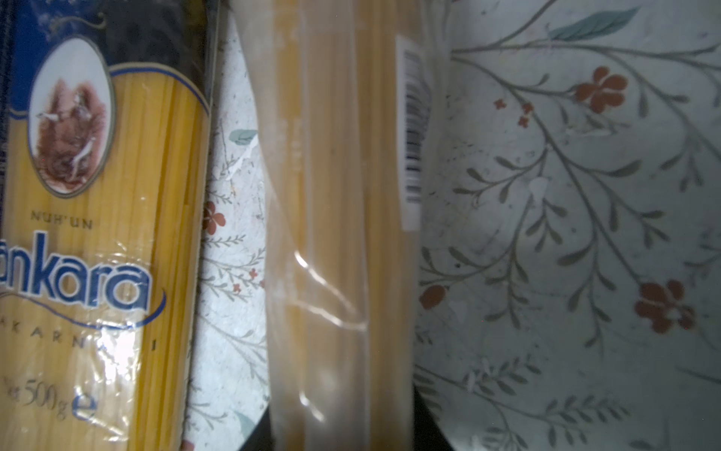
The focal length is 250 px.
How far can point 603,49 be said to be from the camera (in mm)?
91

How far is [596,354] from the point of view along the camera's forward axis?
0.093 m

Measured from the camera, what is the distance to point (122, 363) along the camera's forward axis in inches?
3.85

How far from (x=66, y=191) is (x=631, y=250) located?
211mm

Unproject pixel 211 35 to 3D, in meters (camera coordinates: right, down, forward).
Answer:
(-0.057, -0.073, 0.106)

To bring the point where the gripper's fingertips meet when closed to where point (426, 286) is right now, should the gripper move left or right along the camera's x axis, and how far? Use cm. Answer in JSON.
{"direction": "right", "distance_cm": 3.3}

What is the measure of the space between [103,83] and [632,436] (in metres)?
0.229

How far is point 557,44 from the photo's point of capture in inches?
3.69

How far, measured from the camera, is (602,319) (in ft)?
0.303

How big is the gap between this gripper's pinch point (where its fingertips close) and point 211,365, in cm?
6.6

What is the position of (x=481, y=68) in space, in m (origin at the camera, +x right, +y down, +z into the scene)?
(0.052, -0.055, 0.098)

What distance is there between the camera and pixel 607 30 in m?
0.091

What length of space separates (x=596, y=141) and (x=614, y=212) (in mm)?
25

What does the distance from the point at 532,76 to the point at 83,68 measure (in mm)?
169

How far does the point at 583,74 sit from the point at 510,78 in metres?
0.025

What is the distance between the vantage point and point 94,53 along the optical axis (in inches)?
3.68

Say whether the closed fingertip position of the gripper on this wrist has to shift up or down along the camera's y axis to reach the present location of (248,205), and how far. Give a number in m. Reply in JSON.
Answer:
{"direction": "up", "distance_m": 0.057}

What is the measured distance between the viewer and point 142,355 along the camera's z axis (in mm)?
99

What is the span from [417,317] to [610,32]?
0.121 metres

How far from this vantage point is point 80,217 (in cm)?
9.6

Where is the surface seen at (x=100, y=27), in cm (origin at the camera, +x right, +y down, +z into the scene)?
(-9.1, -6.7, 9.3)

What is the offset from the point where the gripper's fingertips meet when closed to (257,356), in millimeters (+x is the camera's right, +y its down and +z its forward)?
(-39, 7, 18)
